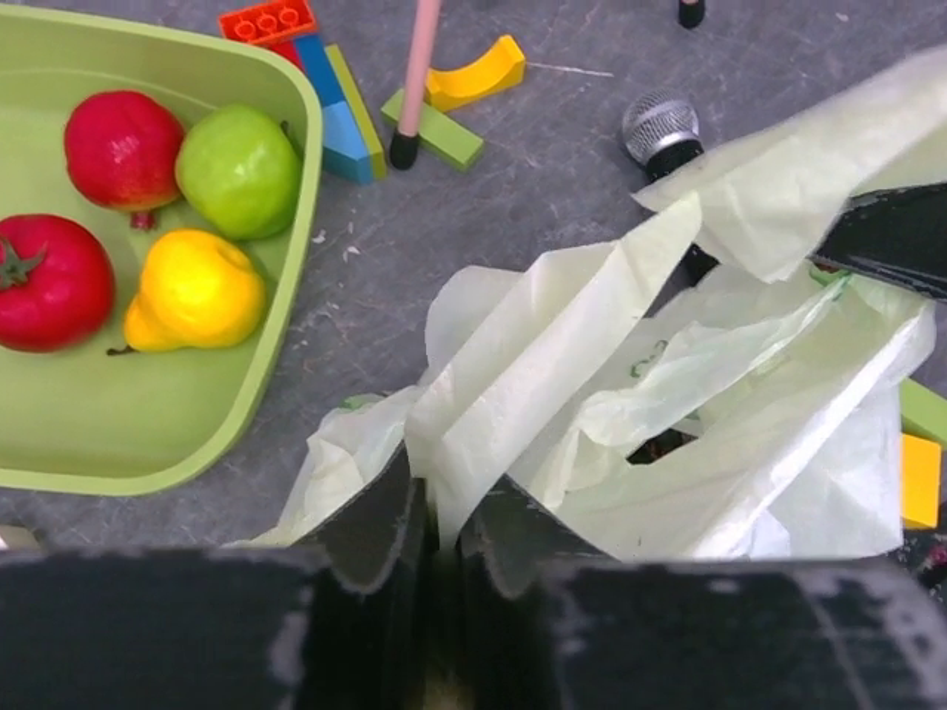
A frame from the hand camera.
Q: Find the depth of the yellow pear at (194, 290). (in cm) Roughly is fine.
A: 35 cm
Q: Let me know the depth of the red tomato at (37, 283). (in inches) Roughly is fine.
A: 14 in
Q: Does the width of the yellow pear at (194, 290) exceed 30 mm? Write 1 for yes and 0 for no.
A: 1
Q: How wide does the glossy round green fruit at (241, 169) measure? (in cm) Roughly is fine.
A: 7 cm
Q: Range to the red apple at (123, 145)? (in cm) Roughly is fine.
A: 38 cm
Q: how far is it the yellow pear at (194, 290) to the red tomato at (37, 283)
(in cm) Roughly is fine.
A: 9 cm
